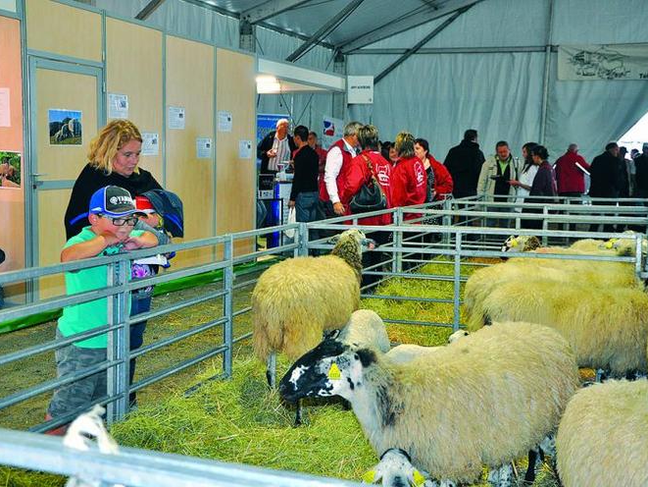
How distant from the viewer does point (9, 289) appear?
23.0 feet

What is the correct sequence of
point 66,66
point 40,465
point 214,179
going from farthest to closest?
point 214,179, point 66,66, point 40,465

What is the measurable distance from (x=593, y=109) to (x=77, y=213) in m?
15.0

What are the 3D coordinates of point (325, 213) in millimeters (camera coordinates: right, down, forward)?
(22, -339, 8454)

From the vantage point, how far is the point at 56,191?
7024 mm

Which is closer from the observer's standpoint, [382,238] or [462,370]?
[462,370]

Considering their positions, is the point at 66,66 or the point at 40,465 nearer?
the point at 40,465

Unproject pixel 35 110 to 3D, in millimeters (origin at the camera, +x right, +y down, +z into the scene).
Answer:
(-2612, -1204, 6723)

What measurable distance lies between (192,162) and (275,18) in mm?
6348

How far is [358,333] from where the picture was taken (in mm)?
4928

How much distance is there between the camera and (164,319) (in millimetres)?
7476

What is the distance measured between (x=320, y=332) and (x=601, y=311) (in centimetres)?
176

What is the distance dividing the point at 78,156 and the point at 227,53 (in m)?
3.26

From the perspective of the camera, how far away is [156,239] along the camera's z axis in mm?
3967

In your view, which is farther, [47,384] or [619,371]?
[619,371]

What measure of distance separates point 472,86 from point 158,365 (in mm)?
13848

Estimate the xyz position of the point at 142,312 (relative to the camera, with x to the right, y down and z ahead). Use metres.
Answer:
(-1.00, 0.38, 4.10)

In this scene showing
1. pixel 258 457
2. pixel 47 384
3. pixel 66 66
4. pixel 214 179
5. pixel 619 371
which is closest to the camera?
pixel 47 384

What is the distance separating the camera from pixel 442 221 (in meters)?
10.0

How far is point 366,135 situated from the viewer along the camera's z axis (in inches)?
287

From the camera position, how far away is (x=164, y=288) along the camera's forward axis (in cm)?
862

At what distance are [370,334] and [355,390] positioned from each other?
1.78 meters

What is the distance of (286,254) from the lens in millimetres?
11604
